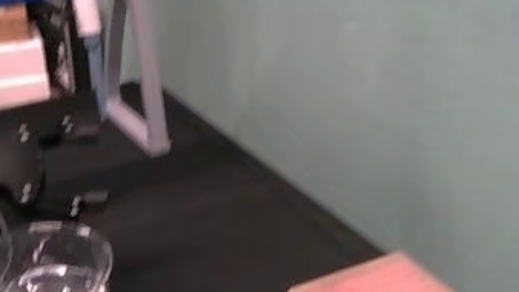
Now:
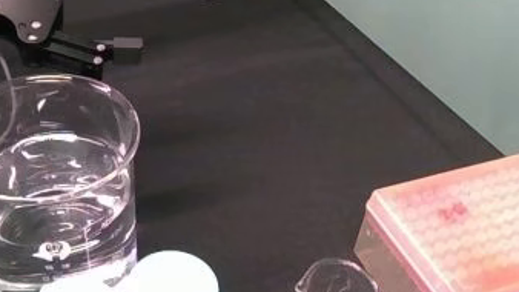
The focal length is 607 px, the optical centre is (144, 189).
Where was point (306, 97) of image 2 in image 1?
[238, 227]
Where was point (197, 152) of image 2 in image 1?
[156, 277]
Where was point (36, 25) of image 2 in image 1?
[27, 188]
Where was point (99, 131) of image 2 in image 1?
[81, 262]
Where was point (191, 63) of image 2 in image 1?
[145, 209]
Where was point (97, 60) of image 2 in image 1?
[73, 212]
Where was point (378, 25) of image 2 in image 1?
[301, 164]
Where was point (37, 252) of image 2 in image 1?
out of view
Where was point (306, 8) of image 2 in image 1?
[233, 158]
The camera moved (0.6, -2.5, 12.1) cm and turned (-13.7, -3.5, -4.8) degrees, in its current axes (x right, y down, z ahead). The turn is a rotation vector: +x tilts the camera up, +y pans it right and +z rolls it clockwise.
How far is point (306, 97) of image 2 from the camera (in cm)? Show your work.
Same point in image 1: (238, 227)
Lens distortion: small
Corrected for the turn = (238, 227) rotated by (13.7, 3.5, 4.8) degrees = (280, 90)
Shift in x = 280 − 306 = -26 px
Pixels from centre = 280 − 144 = 136 px
Depth = (focal length × move right − pixels from centre × move ahead) / shift = (607 × 0.6 − 136 × 12.1) / (-26) = (364.2 − 1645.6) / (-26) = -1281.4 / (-26) = 49.3 cm
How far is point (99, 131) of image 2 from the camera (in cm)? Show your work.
Same point in image 1: (81, 262)
Lens distortion: small
Corrected for the turn = (81, 262) rotated by (13.7, 3.5, 4.8) degrees = (119, 112)
Shift in x = 119 − 99 = 20 px
Pixels from centre = 119 − 144 = -25 px
Depth = (focal length × move right − pixels from centre × move ahead) / shift = (607 × 0.6 − (-25) × 12.1) / 20 = (364.2 − (-302.5)) / 20 = 666.7 / 20 = 33.3 cm
